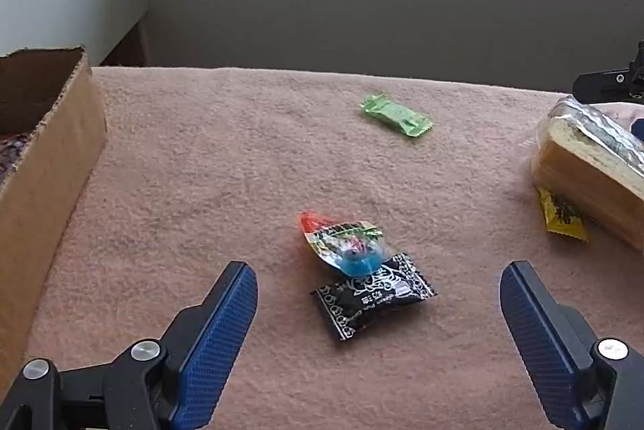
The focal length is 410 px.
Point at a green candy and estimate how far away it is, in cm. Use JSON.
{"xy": [395, 115], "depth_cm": 28.4}
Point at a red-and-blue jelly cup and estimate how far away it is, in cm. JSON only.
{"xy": [345, 246], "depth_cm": 18.2}
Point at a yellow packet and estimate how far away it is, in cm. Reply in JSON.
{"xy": [565, 212], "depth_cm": 23.3}
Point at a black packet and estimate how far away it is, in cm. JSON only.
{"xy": [374, 303], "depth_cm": 17.3}
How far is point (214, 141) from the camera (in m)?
0.25
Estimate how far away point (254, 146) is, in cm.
24.9
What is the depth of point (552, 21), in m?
0.76
